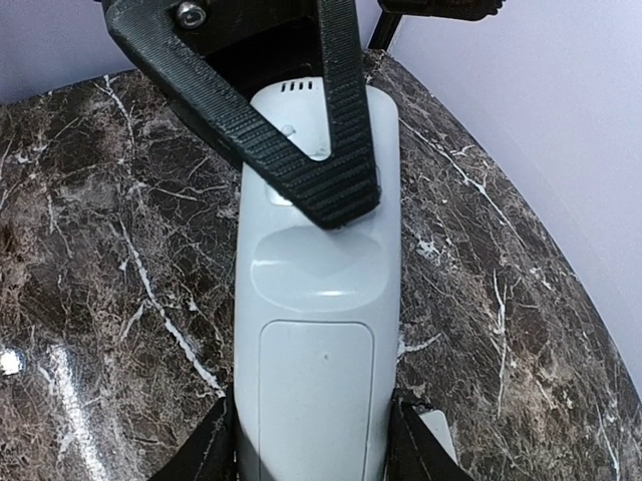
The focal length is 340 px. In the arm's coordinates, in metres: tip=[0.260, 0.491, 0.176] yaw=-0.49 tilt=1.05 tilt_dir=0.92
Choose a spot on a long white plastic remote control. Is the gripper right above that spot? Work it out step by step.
Long white plastic remote control: at (316, 302)
Spot straight below the gripper: (312, 415)
Error right in the picture ≈ -0.007 m
Error up in the picture ≈ 0.024 m
Picture right, in the arm's axes = (cos(yaw), sin(yaw)) = (cos(-0.49), sin(-0.49)) = (0.882, -0.471)
Picture up, in the arm's axes = (-sin(yaw), cos(yaw)) = (0.471, 0.882)
Move = error right × picture right + error up × picture up = -0.007 × (0.882, -0.471) + 0.024 × (0.471, 0.882) = (0.005, 0.024) m
New position = tip + move = (0.260, 0.491) + (0.005, 0.024) = (0.265, 0.515) m
Length of the move = √(0.005² + 0.024²) = 0.025 m
Lined up (within 0.02 m)? 0.025 ≥ 0.02, so no
